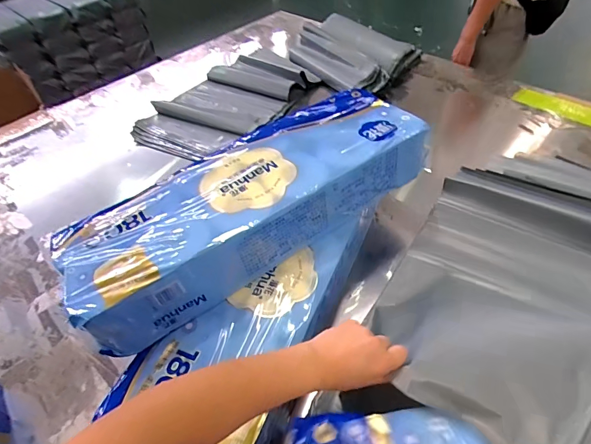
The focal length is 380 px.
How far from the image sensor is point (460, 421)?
414 millimetres

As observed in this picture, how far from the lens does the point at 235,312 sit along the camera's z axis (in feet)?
1.79

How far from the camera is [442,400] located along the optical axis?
1.412 feet

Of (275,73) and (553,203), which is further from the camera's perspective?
(275,73)

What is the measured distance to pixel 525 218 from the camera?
70.6 cm

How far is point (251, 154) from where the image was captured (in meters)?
0.62

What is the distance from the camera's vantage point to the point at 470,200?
29.64 inches

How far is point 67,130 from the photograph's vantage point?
114.2cm

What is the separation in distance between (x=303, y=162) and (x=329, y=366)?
312 mm

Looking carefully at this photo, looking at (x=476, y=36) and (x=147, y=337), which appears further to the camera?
(x=476, y=36)

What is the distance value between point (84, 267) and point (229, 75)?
0.92 metres

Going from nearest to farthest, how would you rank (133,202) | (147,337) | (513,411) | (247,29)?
1. (513,411)
2. (147,337)
3. (133,202)
4. (247,29)

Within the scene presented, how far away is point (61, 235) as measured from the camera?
0.56m

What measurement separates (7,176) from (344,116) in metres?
0.84

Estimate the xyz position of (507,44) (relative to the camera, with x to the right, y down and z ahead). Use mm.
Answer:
(695, -581, 1221)

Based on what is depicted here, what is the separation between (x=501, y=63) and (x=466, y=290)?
996 mm

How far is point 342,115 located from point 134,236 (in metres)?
0.41

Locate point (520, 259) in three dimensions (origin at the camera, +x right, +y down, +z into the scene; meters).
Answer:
(0.414, 0.069, 0.687)

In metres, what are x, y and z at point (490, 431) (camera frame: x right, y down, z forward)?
(0.221, 0.237, 0.425)

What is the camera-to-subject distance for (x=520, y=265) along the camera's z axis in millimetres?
685

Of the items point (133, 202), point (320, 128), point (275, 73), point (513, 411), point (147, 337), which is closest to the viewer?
point (513, 411)

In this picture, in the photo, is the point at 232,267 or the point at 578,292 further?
the point at 578,292

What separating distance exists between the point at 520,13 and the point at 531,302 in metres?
1.03
